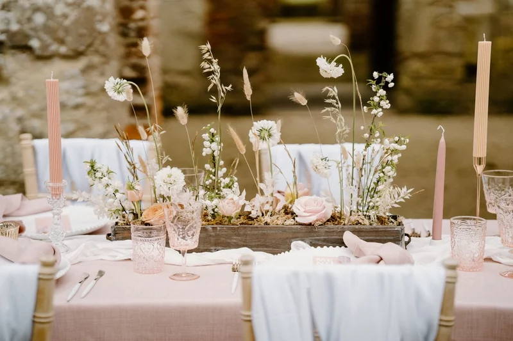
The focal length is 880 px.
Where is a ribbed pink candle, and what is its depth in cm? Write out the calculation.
Pixel: (481, 98)
Edge pixels: (479, 156), (484, 41)
Span in pixels = sqrt((484 - 479)^2 + (156 - 41)^2) = 115 px
Actual span ≈ 27.8 cm
Distance = focal length * actual span / span in pixels = 880 * 27.8 / 115 = 212.7 cm
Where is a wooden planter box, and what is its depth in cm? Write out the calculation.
Pixel: (281, 238)
Edge pixels: (107, 238), (407, 235)
Span in pixels = sqrt((407 - 107)^2 + (238 - 235)^2) = 300 px
Actual span ≈ 72.2 cm
Distance = focal length * actual span / span in pixels = 880 * 72.2 / 300 = 211.8 cm
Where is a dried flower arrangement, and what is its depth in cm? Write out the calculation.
Pixel: (261, 135)
Edge pixels: (87, 169), (400, 156)
Span in pixels = sqrt((400 - 87)^2 + (169 - 156)^2) = 313 px
Actual span ≈ 76.7 cm
Distance = focal length * actual span / span in pixels = 880 * 76.7 / 313 = 215.6 cm
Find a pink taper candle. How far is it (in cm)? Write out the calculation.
Pixel: (439, 189)
Edge pixels: (437, 239), (442, 126)
Span in pixels = sqrt((442 - 437)^2 + (239 - 126)^2) = 113 px
Actual span ≈ 27.8 cm
Distance = focal length * actual span / span in pixels = 880 * 27.8 / 113 = 216.5 cm
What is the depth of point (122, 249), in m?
2.143
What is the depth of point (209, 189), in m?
2.250
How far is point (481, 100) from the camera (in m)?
2.130
